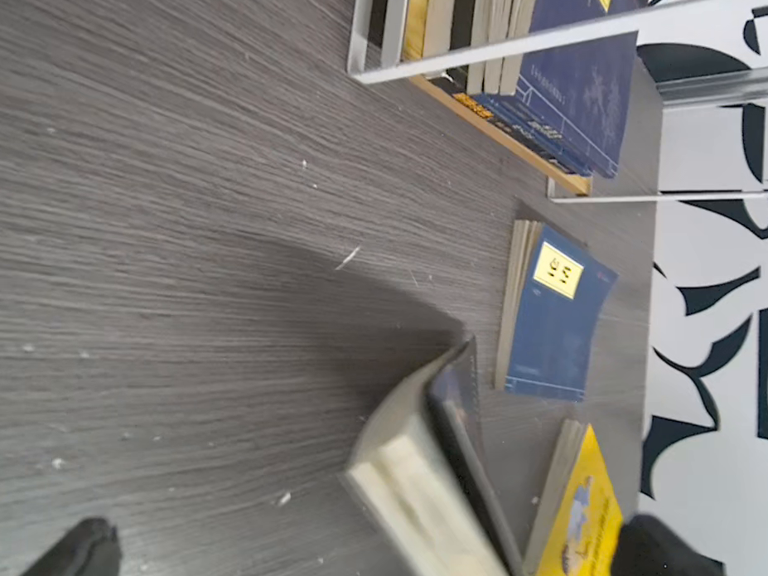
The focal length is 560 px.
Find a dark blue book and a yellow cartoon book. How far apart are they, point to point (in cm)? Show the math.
Dark blue book: at (561, 285), depth: about 49.8 cm
Yellow cartoon book: at (572, 544), depth: about 54.3 cm
Offset in the image plane: about 24.1 cm
Depth offset = 54.3 - 49.8 = 4.5 cm
Straight-line distance = sqrt(offset in the image plane^2 + depth offset^2) = sqrt(24.1^2 + 4.5^2) = 24.5 cm
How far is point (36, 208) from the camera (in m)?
0.18
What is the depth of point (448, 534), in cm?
19.1
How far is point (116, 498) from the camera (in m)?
0.21
